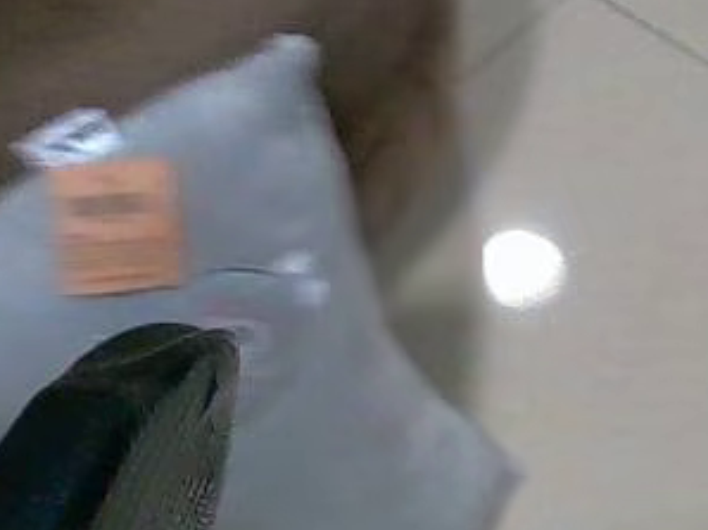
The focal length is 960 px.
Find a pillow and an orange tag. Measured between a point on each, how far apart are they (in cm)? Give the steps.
Pillow: pixel (364, 493), depth ≈ 49.0 cm
Orange tag: pixel (115, 207), depth ≈ 35.1 cm
Difference in the image plane ≈ 15.5 cm
Depth difference = 49.0 - 35.1 = 13.9 cm
Straight-line distance = √(difference in the image plane² + depth difference²) = √(15.5² + 13.9²) = 20.8 cm
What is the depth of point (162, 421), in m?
0.079
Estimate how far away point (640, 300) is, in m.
0.765
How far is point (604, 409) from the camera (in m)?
0.718
